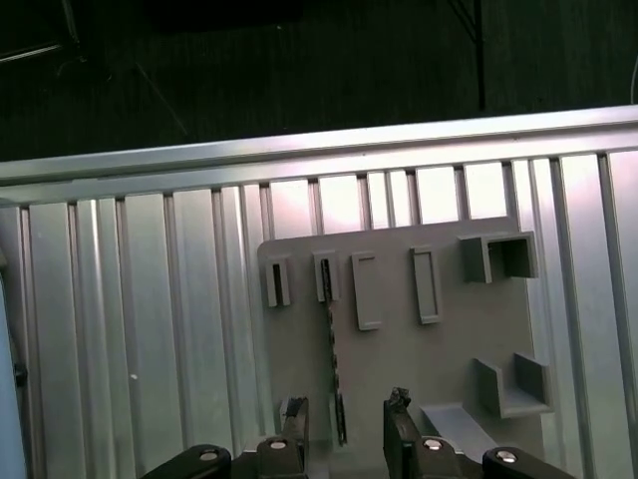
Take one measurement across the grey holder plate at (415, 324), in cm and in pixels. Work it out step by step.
Actual size ~ 20.6 cm
Opposite edges: (269, 364), (530, 338)
Apparent size = sqrt((530 - 269)**2 + (364 - 338)**2) = 262 px
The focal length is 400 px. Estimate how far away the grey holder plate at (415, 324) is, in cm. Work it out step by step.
Depth = focal length * actual size / apparent size = 400 * 20.6 / 262 = 31.5 cm
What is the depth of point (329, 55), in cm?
113.5
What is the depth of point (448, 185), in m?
0.32
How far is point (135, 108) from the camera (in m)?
1.13
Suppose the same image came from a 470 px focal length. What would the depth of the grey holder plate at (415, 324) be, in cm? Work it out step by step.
Depth = focal length * actual size / apparent size = 470 * 20.6 / 262 = 37.0 cm
